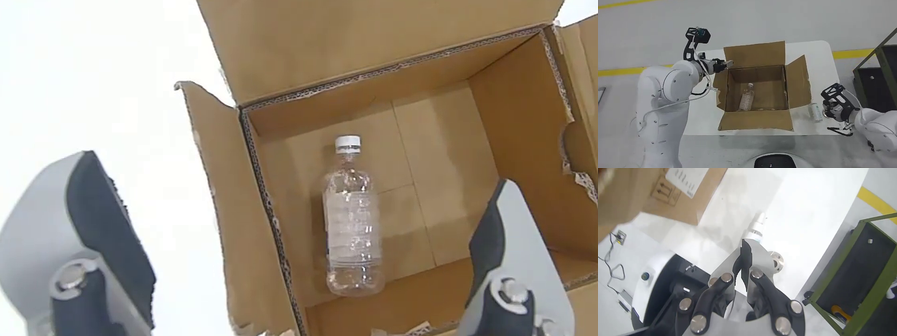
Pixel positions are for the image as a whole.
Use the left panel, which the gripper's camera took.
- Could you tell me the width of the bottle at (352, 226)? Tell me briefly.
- For the bottle at (352, 226), the width is 6.3 cm.
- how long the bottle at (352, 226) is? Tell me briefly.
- Lengthwise, the bottle at (352, 226) comes in at around 18.4 cm.
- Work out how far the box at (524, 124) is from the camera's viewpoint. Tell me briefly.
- The range from the camera to the box at (524, 124) is 42.2 cm.
